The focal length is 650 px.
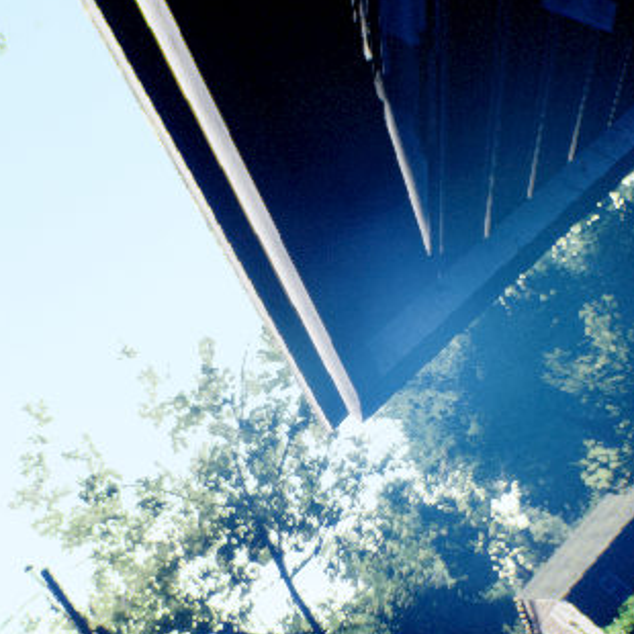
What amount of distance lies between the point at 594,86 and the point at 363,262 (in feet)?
3.47

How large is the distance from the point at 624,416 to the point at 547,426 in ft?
187

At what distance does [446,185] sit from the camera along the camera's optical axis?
203cm

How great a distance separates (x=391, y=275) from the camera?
86.3 inches

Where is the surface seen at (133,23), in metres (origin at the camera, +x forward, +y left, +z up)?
(1.51, 0.39, 0.62)

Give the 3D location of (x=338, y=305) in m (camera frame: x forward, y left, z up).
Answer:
(1.92, -0.07, 0.02)

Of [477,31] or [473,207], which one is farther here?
[473,207]

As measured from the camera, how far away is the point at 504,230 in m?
2.43

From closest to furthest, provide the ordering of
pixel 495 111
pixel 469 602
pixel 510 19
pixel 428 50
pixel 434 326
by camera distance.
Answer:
1. pixel 428 50
2. pixel 510 19
3. pixel 495 111
4. pixel 434 326
5. pixel 469 602

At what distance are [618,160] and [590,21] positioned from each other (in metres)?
1.38

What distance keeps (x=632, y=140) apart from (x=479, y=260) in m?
0.83

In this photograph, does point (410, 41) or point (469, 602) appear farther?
point (469, 602)

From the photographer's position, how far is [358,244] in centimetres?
207

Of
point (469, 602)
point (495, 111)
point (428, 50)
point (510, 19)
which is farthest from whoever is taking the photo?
point (469, 602)

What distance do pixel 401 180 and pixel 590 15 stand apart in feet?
2.77

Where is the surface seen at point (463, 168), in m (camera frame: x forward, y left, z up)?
(2.04, -0.45, 0.44)

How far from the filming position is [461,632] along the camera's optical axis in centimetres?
6128

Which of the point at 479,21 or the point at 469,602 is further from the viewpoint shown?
the point at 469,602

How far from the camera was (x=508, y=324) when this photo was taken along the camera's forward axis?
219 feet

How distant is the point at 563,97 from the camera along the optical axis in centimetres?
225

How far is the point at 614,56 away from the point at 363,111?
1.03m

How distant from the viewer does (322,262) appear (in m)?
1.84

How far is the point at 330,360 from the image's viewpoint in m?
2.07
